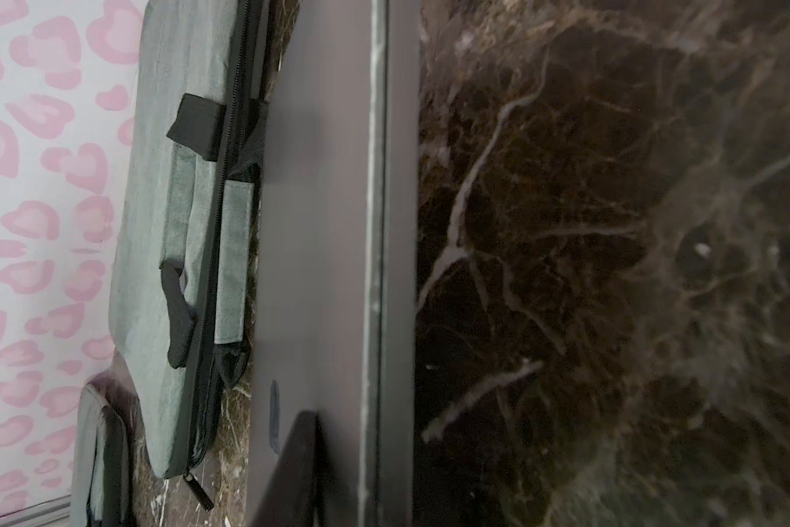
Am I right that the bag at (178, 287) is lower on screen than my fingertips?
No.

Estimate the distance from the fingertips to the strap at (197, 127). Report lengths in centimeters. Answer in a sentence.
Measured from the fingertips, the strap at (197, 127) is 23.3 cm away.

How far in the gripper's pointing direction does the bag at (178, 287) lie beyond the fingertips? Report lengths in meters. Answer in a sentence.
In the gripper's forward direction, the gap from the tips to the bag at (178, 287) measures 0.178 m.

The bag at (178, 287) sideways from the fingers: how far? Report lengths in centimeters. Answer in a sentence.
Lining my fingers up with the bag at (178, 287) takes a sideways move of 13.3 cm left.

